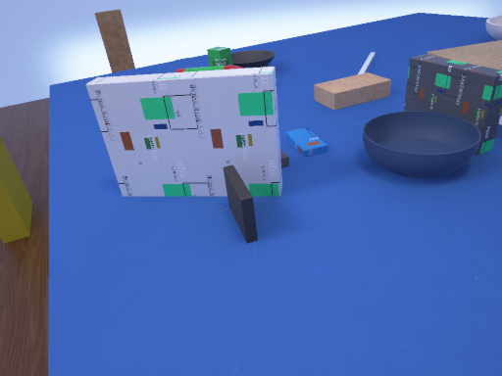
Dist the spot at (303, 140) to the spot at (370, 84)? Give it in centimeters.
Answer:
15.7cm
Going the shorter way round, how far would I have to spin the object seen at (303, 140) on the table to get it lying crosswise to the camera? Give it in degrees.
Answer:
74°
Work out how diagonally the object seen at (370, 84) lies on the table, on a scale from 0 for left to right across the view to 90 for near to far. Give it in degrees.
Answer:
22°
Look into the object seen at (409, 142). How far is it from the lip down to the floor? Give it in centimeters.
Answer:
2.4cm
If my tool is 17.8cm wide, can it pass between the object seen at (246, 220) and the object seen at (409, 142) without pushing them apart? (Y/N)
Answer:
N
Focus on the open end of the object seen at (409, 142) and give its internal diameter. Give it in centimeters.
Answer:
9.3cm
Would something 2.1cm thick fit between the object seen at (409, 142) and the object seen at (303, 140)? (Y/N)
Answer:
Y
